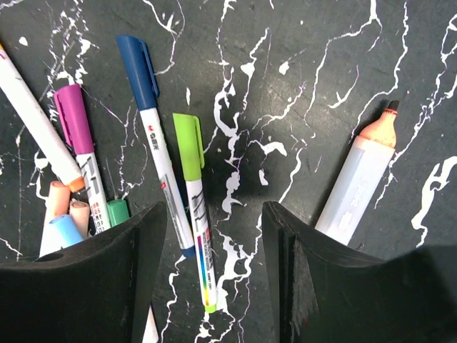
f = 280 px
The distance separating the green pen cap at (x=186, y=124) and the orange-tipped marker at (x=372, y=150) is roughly 4 inches.
